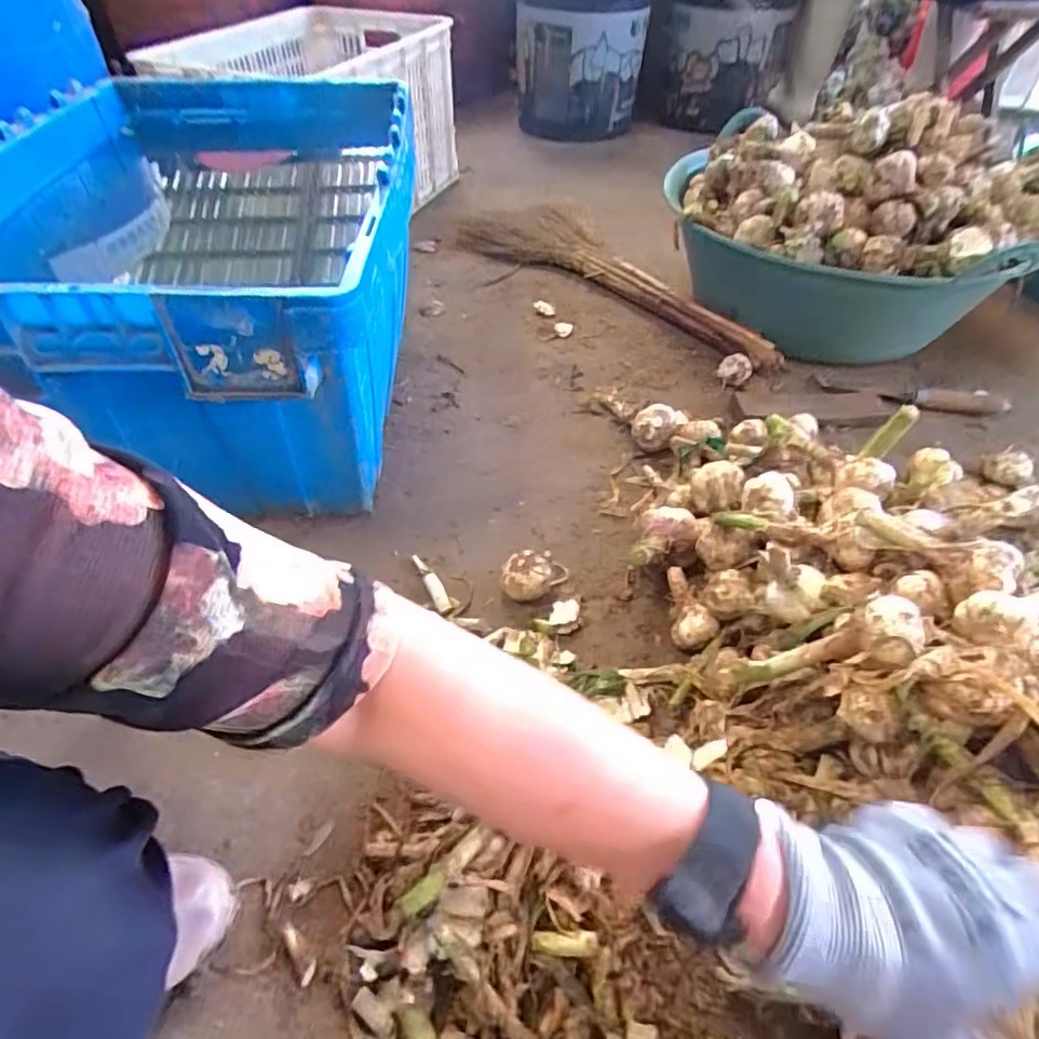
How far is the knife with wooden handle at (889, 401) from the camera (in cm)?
87.2
